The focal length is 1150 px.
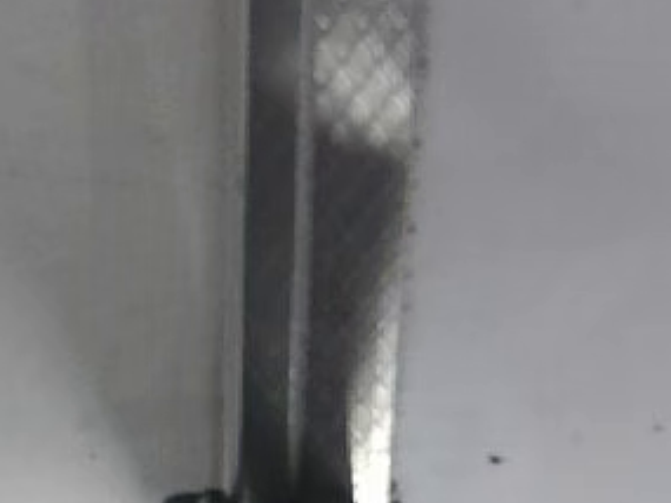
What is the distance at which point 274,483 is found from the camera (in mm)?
116

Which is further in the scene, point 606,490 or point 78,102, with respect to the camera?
point 606,490

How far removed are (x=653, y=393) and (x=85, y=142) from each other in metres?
0.062

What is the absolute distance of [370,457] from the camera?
0.117 m

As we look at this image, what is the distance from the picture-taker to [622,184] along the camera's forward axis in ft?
0.365

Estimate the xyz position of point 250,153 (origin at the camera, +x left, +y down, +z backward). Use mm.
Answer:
(8, -9, -105)

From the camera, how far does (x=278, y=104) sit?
10.3 cm

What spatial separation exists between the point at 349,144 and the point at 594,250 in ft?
0.086

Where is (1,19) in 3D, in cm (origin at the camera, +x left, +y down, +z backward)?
(2.9, -2.0, -9.9)

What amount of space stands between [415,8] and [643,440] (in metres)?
0.051

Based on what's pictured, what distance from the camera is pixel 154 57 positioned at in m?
0.102

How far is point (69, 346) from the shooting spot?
11.0cm

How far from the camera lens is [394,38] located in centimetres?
10.3

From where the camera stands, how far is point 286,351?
0.111 metres

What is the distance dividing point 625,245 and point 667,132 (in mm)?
11

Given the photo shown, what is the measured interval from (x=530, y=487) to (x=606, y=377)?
0.045ft

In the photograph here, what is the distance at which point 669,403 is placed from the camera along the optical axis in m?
0.121

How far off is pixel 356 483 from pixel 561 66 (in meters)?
0.045

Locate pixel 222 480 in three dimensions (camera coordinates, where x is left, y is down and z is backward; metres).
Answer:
(0.012, 0.024, -0.119)
